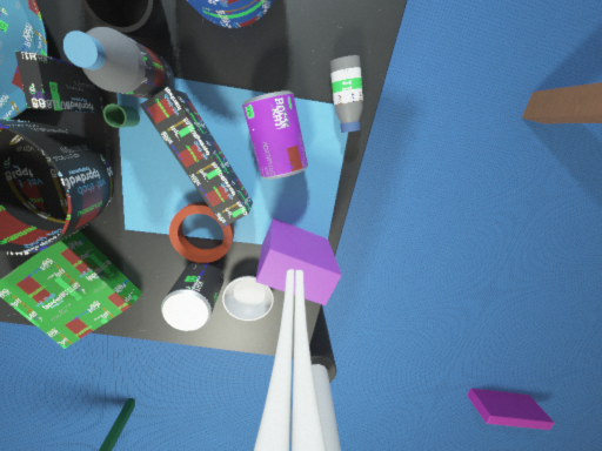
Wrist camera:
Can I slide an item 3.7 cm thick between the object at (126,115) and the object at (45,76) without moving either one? no
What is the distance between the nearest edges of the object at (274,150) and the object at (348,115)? 5.8 cm
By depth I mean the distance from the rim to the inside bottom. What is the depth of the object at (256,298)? 2.3 cm
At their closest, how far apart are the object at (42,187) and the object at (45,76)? 2.9 cm
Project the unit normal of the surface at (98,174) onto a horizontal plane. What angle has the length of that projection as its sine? 84 degrees
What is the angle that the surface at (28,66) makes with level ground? 0 degrees
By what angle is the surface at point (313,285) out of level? 0 degrees
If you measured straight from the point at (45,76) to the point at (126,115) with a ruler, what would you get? 8.7 cm
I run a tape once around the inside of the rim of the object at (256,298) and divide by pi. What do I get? 8.8 cm
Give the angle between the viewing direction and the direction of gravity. 20 degrees
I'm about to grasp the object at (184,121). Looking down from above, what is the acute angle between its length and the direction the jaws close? 60 degrees
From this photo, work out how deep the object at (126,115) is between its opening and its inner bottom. 3.6 cm
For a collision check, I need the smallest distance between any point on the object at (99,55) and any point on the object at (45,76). 4.4 cm
